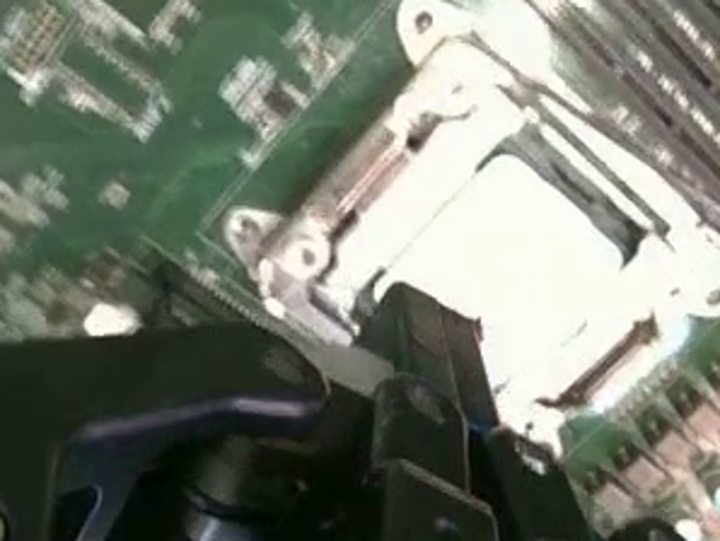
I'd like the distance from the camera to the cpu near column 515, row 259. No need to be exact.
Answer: 21 cm
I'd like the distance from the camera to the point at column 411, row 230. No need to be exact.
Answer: 21 cm
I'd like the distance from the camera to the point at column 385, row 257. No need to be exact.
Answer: 21 cm
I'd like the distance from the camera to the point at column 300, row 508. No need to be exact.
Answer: 11 cm
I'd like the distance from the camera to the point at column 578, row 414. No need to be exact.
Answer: 24 cm
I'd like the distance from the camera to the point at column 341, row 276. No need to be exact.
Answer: 21 cm
